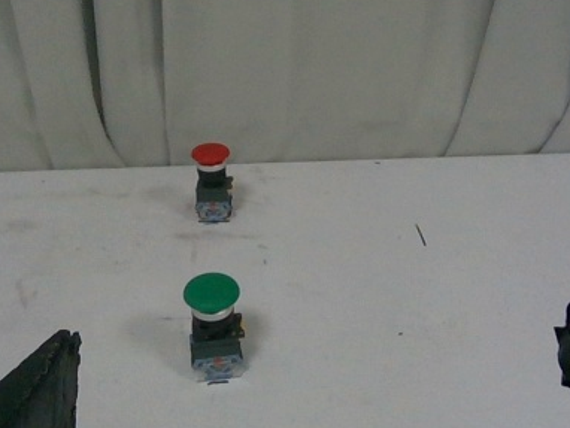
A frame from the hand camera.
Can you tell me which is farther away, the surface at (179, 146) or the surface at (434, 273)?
surface at (179, 146)
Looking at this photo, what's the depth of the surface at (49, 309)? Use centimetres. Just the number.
49.8
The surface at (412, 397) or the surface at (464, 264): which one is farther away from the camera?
surface at (464, 264)
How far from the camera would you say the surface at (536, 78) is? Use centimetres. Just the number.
66.3
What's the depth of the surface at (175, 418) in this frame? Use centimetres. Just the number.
40.5
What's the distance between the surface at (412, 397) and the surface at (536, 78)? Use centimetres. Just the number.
41.1
